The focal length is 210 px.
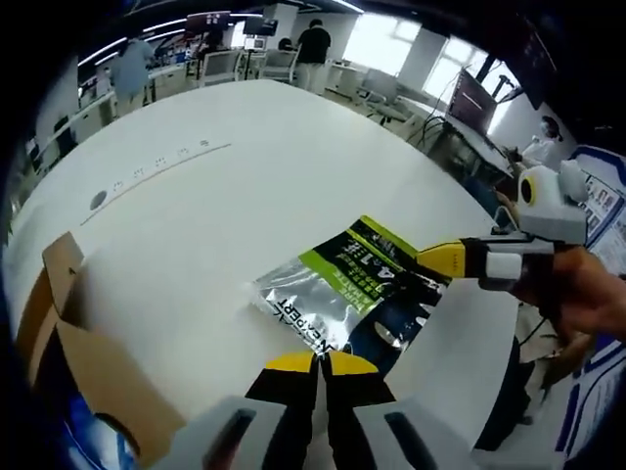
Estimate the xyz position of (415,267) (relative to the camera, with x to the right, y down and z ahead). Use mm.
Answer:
(86, 12, 178)

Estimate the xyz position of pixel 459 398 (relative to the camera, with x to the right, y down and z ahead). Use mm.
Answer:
(151, 158, 149)

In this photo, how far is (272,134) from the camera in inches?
12.99

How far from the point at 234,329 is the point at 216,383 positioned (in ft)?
0.159

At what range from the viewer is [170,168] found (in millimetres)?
228

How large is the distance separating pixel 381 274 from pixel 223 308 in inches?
5.45

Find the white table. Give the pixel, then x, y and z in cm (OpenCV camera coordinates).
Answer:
(196,215), at (-14.1, -4.4, 19.7)

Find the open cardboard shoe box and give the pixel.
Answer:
(73,343)

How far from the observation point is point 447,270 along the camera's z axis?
0.481ft

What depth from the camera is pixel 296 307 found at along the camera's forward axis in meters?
0.125

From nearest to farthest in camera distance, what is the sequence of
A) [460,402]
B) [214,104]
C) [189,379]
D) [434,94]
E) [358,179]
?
[189,379] → [460,402] → [358,179] → [214,104] → [434,94]

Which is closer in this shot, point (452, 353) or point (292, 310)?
point (292, 310)

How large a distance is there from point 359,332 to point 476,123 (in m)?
0.944

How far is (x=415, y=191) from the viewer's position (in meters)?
0.335

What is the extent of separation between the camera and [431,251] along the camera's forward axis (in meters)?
0.155

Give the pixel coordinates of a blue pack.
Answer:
(83, 446)

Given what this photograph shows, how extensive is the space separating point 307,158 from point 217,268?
8.90 inches

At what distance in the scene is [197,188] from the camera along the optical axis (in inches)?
8.60

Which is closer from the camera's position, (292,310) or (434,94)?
(292,310)

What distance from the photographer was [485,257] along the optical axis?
0.120 meters
